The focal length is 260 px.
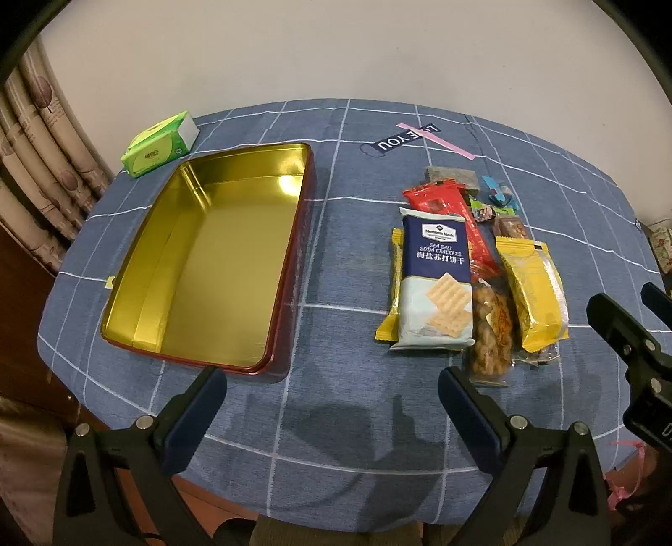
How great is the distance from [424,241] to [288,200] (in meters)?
0.157

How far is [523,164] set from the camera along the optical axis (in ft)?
0.974

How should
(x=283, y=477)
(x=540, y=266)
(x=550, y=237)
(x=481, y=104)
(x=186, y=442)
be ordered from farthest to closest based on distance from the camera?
(x=481, y=104) → (x=550, y=237) → (x=540, y=266) → (x=283, y=477) → (x=186, y=442)

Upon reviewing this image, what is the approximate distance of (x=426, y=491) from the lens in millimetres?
133

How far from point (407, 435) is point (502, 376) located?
0.085 m

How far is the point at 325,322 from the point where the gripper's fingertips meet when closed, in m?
0.076

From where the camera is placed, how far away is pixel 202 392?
79mm

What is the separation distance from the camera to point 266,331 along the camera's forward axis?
205 mm

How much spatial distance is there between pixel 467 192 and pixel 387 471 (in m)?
0.273

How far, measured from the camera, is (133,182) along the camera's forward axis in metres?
0.351

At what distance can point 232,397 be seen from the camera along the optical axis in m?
0.180

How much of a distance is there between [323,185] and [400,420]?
0.823ft

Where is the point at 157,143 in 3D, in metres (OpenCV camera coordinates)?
(-0.302, -0.252, 0.317)

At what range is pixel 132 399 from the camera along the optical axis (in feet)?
0.581

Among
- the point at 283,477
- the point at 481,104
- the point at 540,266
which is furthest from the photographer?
the point at 481,104

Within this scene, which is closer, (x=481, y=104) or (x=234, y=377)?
(x=234, y=377)

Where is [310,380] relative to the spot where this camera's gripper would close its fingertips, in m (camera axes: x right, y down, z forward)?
(-0.016, 0.033, 0.055)

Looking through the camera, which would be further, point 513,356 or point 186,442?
point 513,356

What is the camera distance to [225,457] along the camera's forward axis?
0.508 ft

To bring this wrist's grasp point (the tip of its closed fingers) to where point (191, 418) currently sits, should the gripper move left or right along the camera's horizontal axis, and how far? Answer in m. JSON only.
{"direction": "left", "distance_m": 0.047}

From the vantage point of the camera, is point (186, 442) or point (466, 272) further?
point (466, 272)

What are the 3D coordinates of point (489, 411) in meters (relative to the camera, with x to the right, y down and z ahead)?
(0.052, 0.041, 0.067)

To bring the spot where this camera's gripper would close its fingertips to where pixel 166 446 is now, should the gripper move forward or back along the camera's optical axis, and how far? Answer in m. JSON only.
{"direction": "back", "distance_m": 0.077}

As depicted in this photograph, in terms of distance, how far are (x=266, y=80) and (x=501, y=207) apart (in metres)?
0.479

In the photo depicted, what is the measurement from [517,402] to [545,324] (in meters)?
0.069

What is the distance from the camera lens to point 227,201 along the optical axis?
28.0 cm

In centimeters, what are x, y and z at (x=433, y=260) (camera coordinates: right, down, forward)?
(7.7, -2.2, 18.4)
